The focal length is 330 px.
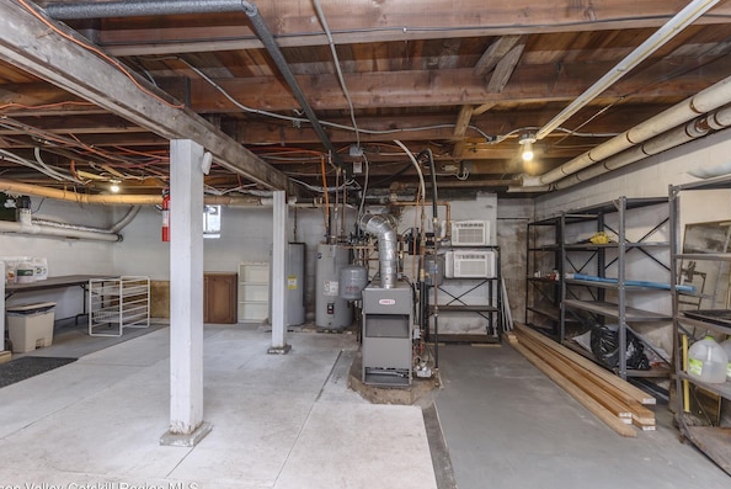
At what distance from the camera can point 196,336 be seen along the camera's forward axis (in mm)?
2311

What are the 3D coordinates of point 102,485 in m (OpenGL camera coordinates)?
(-1.50, -1.38, -1.83)

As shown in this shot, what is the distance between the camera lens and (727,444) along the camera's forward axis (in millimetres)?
2144

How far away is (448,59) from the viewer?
6.79 ft

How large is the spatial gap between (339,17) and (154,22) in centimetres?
94

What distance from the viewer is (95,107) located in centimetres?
216

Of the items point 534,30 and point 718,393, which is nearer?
point 534,30

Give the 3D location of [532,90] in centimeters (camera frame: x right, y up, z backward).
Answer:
(108, 100, -215)

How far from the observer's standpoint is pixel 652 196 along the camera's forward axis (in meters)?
3.24

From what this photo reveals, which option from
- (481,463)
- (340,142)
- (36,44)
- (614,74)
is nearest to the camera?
(36,44)

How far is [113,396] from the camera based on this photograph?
2.94 meters

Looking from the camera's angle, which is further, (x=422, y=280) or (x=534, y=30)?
(x=422, y=280)

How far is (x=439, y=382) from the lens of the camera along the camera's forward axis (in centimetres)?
323

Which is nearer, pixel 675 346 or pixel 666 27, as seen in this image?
pixel 666 27

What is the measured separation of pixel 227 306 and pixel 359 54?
506 cm

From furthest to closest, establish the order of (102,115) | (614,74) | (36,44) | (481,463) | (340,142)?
(340,142) > (102,115) > (481,463) > (614,74) > (36,44)

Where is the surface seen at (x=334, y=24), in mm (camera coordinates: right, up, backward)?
(-147, 1024, -1534)

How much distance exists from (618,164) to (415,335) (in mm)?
2679

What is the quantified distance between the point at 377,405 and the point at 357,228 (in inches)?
93.5

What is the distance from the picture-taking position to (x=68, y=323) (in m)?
5.72

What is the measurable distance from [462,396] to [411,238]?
1869mm

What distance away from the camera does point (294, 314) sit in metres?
5.42

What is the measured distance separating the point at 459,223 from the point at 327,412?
321 cm
